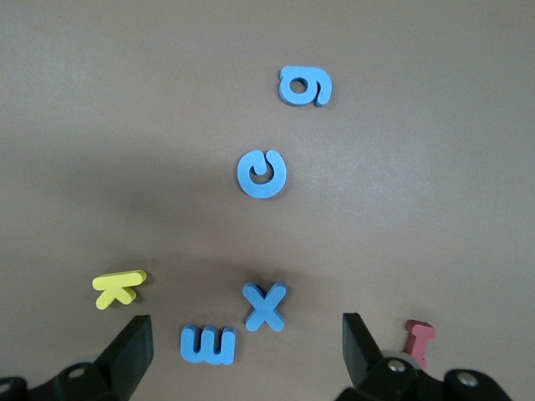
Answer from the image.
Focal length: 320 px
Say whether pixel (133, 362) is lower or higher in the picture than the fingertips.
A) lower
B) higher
A
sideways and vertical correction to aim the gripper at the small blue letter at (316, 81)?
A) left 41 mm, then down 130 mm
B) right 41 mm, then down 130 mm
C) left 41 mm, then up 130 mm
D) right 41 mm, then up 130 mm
D
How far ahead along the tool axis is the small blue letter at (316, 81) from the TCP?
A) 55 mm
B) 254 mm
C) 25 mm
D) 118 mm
A
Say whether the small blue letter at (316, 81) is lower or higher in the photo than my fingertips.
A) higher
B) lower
A
